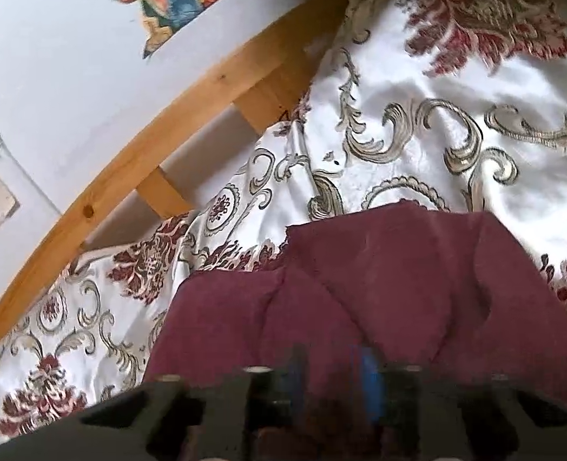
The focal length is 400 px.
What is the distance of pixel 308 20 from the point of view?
496 mm

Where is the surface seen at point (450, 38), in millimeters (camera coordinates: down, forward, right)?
(-158, 276, 130)

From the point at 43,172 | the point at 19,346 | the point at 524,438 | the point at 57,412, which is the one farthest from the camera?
the point at 43,172

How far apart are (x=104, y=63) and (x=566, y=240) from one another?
65.1 centimetres

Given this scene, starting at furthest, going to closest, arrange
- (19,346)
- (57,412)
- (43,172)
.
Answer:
(43,172)
(19,346)
(57,412)

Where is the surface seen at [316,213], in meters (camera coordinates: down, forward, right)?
(-0.014, 0.335, 0.027)

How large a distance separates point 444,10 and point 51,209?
0.68 metres

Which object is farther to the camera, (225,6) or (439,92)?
(225,6)

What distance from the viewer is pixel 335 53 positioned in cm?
43.0

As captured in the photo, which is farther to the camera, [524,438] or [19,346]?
[19,346]

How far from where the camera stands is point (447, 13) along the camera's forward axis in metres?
0.28

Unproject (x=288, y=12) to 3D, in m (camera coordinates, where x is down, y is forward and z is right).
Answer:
(-0.300, 0.493, -0.001)

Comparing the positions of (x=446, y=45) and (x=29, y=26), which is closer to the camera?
(x=446, y=45)

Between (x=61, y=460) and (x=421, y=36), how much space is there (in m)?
0.36

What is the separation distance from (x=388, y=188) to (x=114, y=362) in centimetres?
40.1

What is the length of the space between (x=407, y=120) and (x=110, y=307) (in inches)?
18.61

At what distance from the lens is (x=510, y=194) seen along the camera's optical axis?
20.2 centimetres

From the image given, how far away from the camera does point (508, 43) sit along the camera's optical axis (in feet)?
0.81

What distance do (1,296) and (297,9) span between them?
0.72 m

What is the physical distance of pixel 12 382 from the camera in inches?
18.54

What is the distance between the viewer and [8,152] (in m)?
0.60

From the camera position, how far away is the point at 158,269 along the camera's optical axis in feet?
1.81

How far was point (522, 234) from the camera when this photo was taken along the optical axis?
0.599 ft
